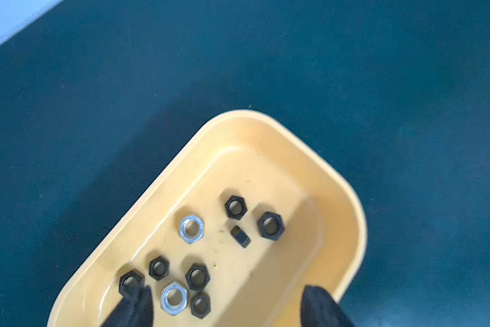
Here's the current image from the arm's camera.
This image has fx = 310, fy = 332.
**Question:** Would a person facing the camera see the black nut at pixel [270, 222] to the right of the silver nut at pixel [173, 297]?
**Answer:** no

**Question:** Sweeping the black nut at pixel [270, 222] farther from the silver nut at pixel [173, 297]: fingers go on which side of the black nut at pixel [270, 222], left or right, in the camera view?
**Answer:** left

